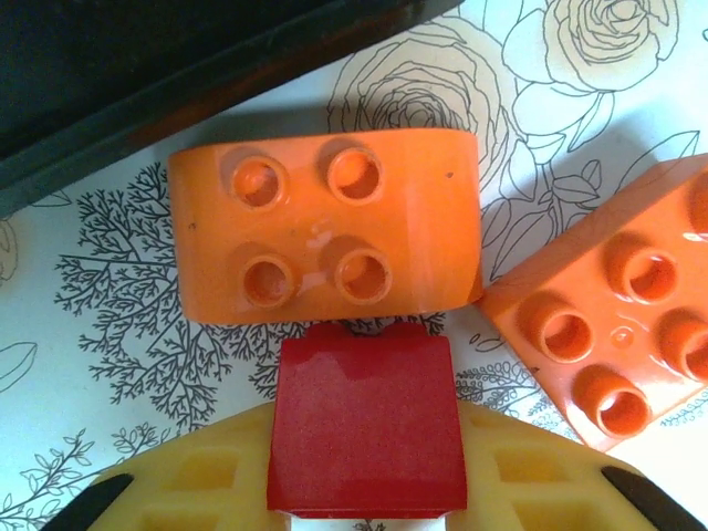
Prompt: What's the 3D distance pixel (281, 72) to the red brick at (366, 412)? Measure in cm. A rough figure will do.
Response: 6

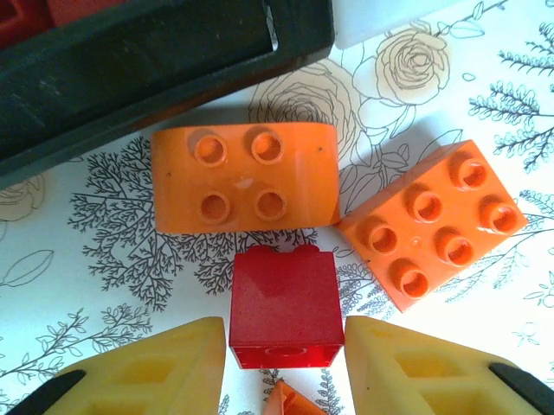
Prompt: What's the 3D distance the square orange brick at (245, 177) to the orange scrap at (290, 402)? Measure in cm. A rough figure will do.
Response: 8

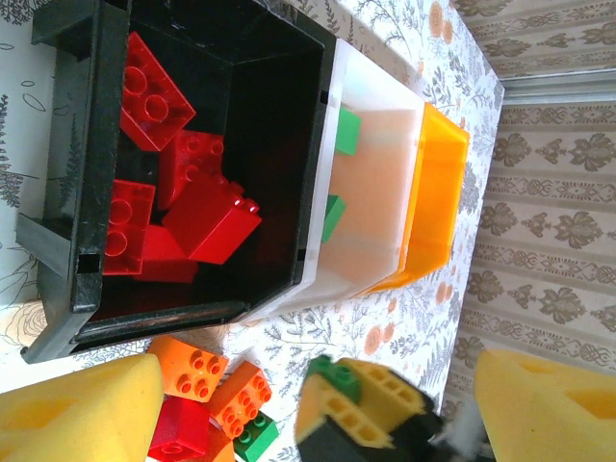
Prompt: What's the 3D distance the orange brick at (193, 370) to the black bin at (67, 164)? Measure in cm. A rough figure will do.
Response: 15

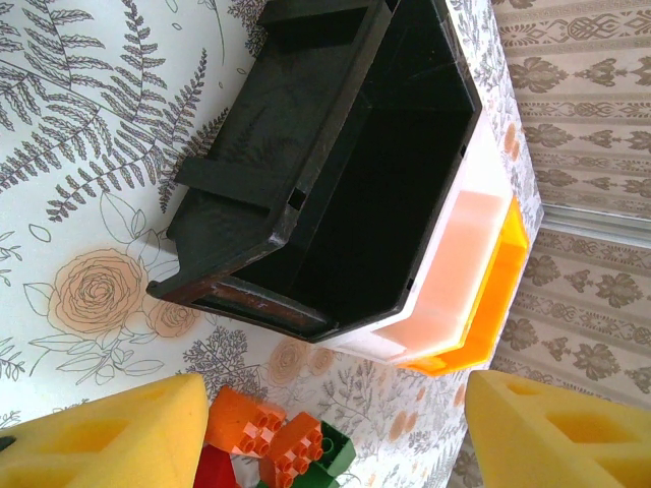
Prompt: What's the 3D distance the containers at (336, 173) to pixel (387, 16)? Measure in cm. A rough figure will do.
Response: 13

